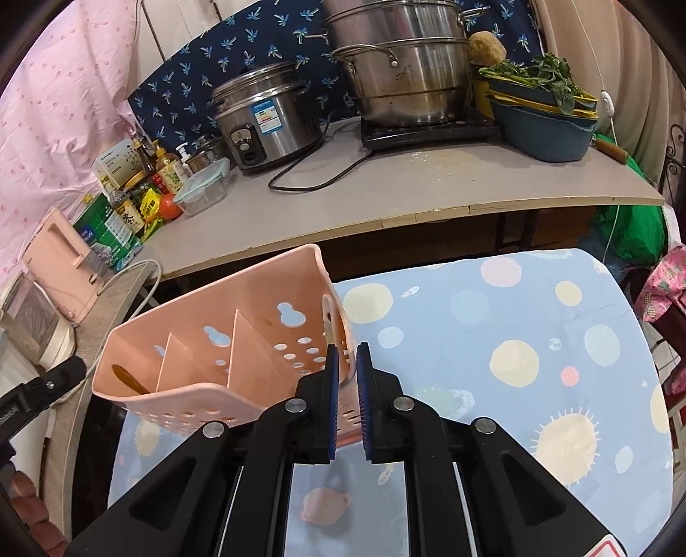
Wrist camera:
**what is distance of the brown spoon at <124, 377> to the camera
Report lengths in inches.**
6.0 inches

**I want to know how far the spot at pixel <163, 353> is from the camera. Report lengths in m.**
0.172 metres

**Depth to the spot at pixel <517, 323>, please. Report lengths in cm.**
21.2 centimetres

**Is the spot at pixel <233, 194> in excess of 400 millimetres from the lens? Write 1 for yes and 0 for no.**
1

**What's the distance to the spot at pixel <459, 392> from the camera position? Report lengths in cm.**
19.1 centimetres

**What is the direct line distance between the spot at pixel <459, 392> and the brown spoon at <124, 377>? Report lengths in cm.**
27.8 centimetres

